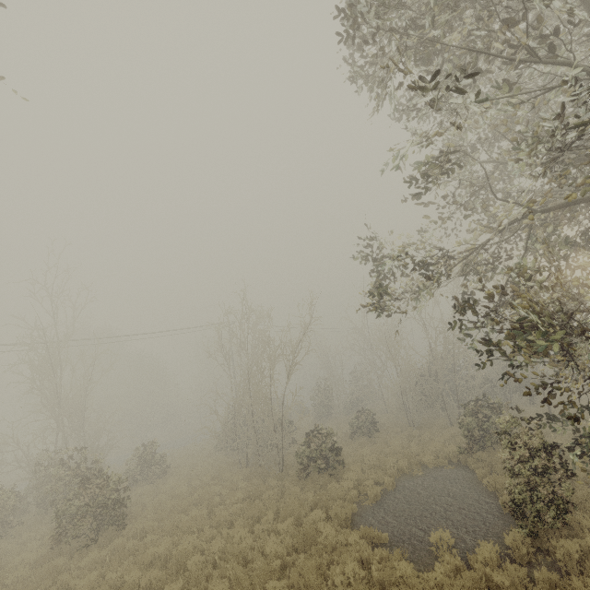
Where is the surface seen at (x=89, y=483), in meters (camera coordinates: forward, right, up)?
(12.52, -8.70, -8.00)

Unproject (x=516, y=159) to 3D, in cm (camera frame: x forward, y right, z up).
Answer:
(495, 372, 227)

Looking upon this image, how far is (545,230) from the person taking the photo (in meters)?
7.24

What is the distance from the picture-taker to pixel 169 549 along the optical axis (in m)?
10.7

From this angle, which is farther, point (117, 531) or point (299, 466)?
point (299, 466)

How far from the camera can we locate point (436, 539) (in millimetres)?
8023

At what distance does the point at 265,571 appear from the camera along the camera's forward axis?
787cm

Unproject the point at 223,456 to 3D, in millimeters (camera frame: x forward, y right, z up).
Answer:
(22125, -5358, -12134)

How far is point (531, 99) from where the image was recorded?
444 centimetres

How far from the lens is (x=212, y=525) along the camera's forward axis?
12172 mm

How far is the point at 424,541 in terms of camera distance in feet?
28.9

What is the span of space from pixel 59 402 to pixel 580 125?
27492 millimetres

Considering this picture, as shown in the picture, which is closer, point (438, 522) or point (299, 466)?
point (438, 522)

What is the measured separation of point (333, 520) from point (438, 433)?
11.2 metres

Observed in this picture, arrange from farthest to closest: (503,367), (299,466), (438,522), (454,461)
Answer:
(503,367), (299,466), (454,461), (438,522)

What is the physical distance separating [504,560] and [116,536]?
14.1 m

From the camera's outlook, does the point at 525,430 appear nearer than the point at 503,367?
Yes

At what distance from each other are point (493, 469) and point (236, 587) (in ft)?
36.6

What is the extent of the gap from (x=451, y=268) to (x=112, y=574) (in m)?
13.9

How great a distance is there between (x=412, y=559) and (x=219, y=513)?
7.56 m

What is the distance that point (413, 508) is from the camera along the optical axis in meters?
10.8

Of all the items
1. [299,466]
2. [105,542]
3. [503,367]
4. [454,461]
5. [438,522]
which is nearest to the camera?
[438,522]

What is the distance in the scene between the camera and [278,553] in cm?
895
